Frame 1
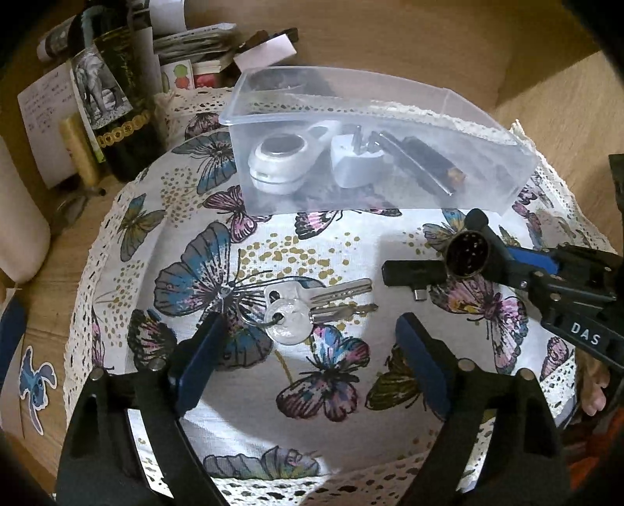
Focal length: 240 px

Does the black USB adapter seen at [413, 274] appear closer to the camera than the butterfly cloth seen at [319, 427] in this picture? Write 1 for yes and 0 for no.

0

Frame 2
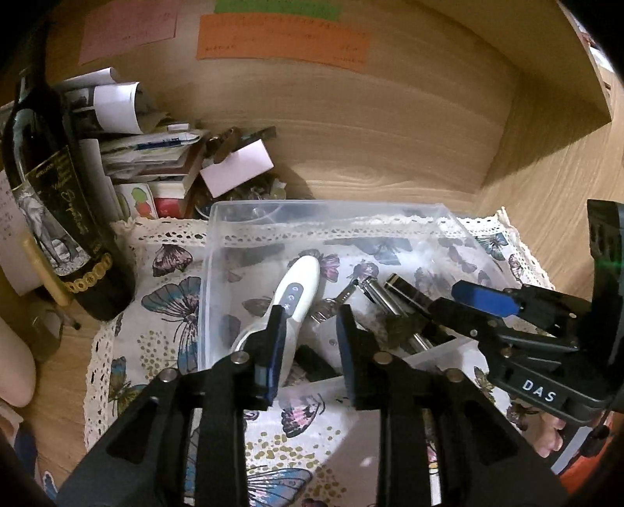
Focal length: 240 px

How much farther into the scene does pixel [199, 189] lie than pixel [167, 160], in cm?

7.1

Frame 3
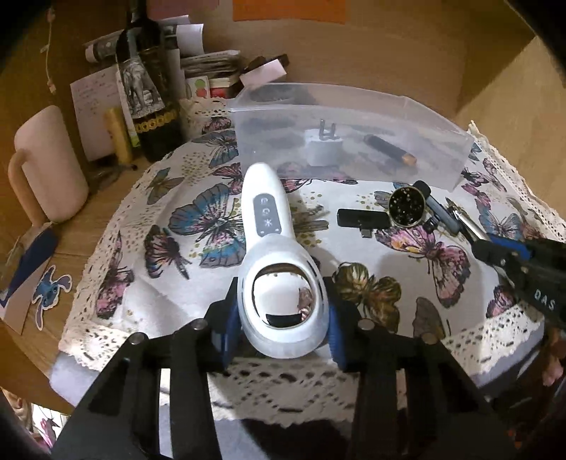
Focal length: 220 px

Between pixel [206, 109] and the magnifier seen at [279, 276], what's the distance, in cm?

31.1

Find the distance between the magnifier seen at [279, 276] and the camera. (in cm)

9.3

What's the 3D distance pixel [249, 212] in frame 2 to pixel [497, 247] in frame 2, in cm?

42.2

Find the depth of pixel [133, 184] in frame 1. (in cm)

17.9

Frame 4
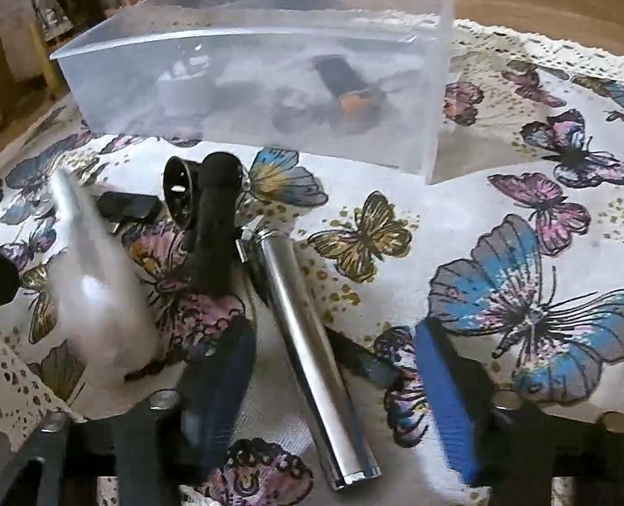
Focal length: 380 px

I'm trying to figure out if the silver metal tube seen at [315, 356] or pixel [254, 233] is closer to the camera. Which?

silver metal tube seen at [315, 356]

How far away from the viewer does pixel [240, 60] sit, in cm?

16.7

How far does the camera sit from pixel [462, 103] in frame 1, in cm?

21.1

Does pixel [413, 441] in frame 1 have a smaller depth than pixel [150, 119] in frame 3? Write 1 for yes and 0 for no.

1

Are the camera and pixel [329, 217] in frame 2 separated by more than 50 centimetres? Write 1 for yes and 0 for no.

0

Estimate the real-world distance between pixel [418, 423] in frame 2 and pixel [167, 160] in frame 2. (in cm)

22.4

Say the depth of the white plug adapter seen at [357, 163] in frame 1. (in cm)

13.6

